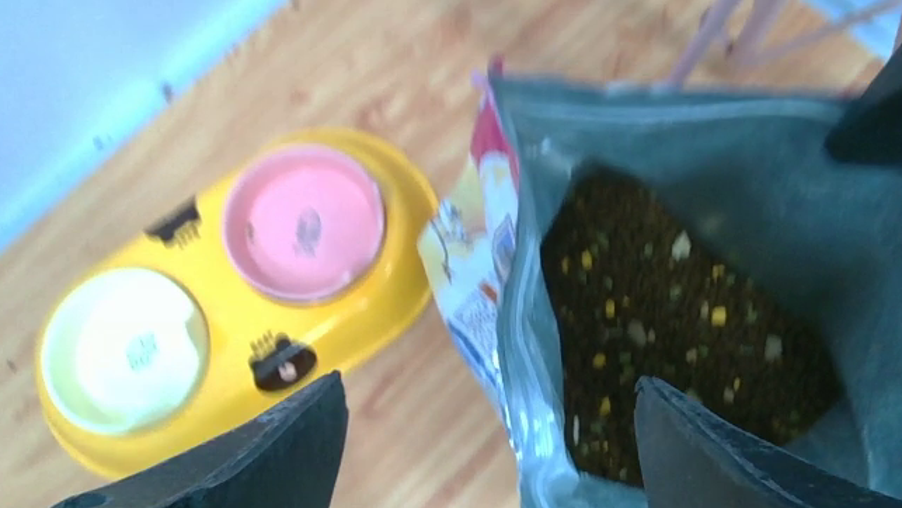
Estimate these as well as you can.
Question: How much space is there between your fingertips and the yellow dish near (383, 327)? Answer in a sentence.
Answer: That's about 14.5 inches.

